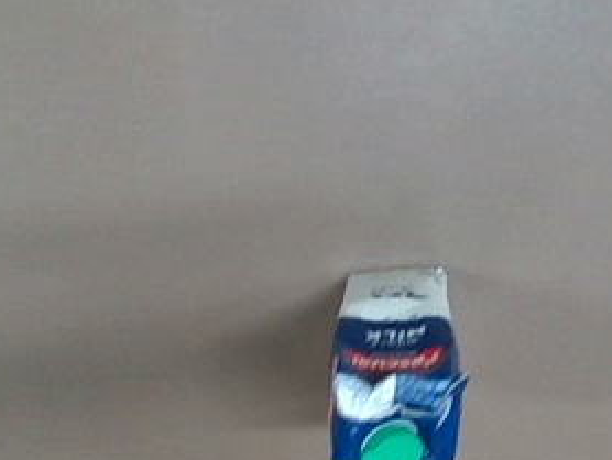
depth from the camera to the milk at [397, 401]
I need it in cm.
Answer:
44.4
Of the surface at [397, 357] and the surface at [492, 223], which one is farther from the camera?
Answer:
surface at [492, 223]
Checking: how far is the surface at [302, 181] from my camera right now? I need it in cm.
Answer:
62.4
